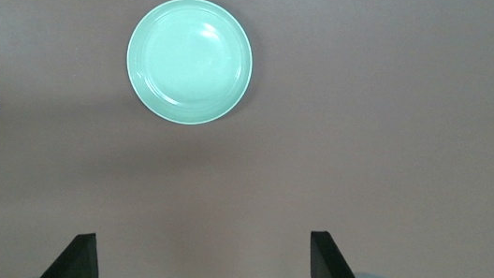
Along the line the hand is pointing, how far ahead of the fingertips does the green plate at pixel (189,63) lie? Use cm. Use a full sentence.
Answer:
Looking down the gripper's axis, the fingertips are behind the green plate at pixel (189,63) by 44.0 centimeters.
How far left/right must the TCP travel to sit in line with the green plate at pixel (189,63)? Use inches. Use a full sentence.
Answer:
The off-center distance of the green plate at pixel (189,63) from the gripper centerline is 1.9 inches left.
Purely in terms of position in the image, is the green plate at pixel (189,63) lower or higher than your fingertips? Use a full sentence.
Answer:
In the image, the green plate at pixel (189,63) appears higher than the fingertips.
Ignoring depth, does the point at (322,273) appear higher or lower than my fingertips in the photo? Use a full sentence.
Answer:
The point at (322,273) is lower in the photo.
